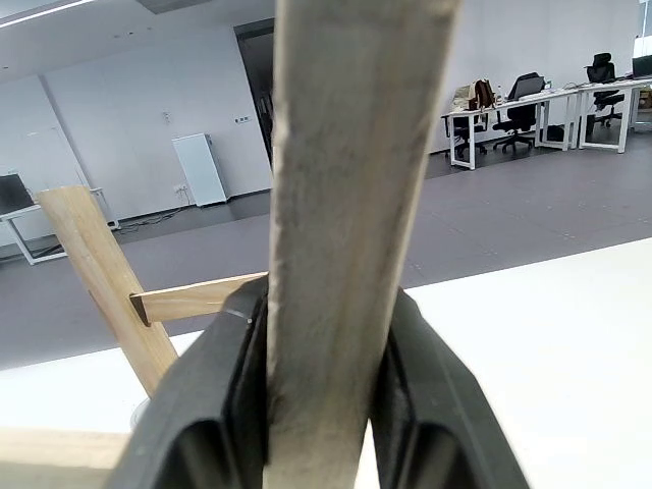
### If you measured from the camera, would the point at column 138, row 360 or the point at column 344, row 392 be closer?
point at column 344, row 392

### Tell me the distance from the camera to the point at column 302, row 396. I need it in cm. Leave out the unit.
6.5

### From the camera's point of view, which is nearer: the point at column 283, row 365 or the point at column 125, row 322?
point at column 283, row 365

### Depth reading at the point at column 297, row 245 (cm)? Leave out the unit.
5.5

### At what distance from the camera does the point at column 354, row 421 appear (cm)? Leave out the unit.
6.9

